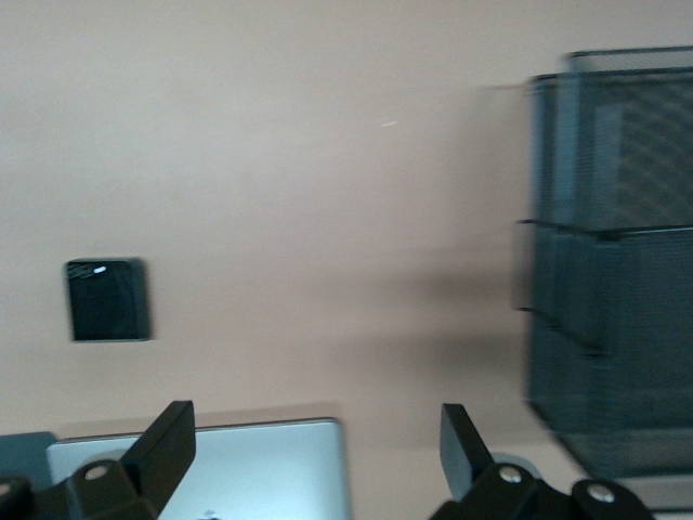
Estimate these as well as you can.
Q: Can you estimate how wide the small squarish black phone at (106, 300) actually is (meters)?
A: about 0.078 m
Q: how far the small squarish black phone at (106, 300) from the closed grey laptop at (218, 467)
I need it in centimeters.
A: about 20.8 cm
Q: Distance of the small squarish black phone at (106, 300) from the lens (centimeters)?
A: about 41.0 cm
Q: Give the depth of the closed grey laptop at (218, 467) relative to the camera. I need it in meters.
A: about 0.440 m
